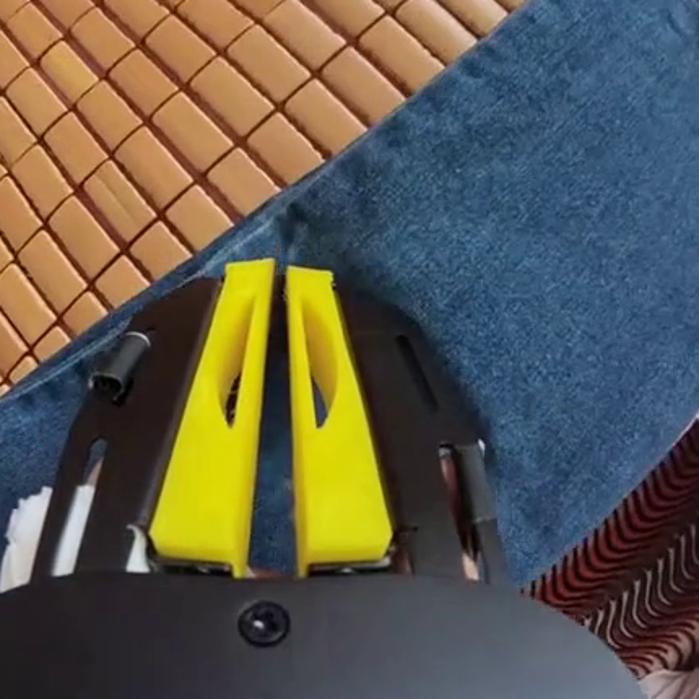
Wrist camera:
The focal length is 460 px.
Between pixel (x=382, y=142) and pixel (x=587, y=498), the one more in the foreground is pixel (x=382, y=142).
The estimated depth of pixel (x=21, y=72) from the camera is 15.4 centimetres.
Of the pair pixel (x=616, y=589) and pixel (x=124, y=270), the one farther out is pixel (x=616, y=589).
